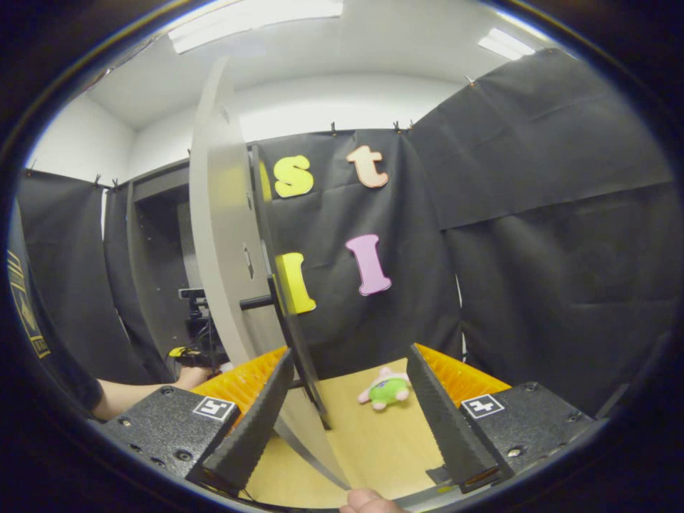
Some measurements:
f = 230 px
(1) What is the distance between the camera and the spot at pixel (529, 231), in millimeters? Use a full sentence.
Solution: The camera sees the spot at pixel (529, 231) at a depth of 629 mm.
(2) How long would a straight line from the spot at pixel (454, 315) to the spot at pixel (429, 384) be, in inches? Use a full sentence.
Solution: Measured in 3D, the distance from the spot at pixel (454, 315) to the spot at pixel (429, 384) is 43 in.
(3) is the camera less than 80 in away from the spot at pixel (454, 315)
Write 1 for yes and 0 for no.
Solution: 1
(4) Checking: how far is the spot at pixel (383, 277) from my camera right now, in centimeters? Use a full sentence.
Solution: The spot at pixel (383, 277) appears at a camera distance of 97 cm.
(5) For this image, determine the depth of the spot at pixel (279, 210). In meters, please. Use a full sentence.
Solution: Measured from the camera, the spot at pixel (279, 210) is 0.99 m away.
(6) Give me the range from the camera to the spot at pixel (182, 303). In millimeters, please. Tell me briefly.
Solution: The spot at pixel (182, 303) sits 520 mm from the camera.
